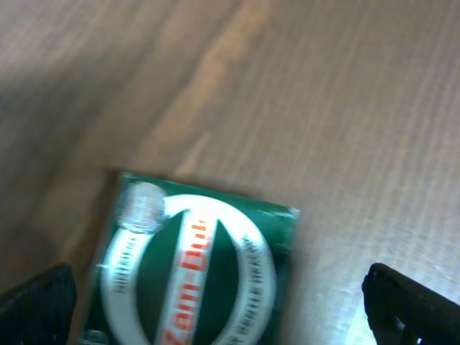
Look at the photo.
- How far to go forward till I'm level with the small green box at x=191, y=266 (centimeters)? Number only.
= 0.9
